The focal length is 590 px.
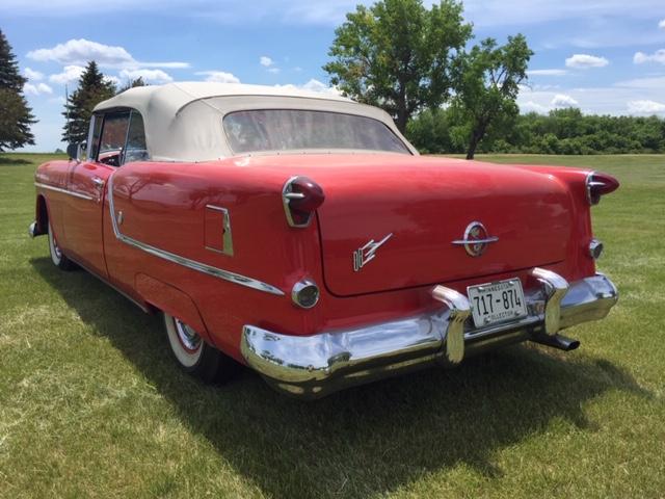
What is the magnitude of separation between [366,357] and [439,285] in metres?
0.53

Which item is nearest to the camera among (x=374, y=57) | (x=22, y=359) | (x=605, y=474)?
(x=605, y=474)

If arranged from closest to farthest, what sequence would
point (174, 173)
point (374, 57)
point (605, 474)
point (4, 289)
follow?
point (605, 474), point (174, 173), point (4, 289), point (374, 57)

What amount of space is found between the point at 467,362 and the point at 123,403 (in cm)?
193

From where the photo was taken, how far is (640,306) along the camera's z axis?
15.4ft

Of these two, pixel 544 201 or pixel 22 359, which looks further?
pixel 22 359

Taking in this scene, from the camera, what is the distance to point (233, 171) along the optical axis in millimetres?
2545

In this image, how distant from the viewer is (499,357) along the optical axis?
3.58 m

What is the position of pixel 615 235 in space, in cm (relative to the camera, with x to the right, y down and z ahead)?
(401, -20, 841)

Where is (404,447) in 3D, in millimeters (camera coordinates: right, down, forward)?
(310, 849, 2547)

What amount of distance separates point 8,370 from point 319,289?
7.18 ft

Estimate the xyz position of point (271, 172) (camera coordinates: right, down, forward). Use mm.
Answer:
(-246, -314, 2406)

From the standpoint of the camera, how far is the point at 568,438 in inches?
103

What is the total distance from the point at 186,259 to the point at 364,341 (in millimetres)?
997

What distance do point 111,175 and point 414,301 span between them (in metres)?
2.21

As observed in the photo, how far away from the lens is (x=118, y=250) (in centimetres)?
364

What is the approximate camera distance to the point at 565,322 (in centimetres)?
295

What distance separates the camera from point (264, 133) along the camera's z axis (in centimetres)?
337

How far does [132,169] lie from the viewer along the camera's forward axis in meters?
3.40

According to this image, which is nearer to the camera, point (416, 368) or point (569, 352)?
point (416, 368)

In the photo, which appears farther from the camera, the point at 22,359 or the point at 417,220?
the point at 22,359

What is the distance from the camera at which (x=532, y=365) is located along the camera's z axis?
3449 mm

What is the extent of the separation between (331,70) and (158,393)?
34.3 m
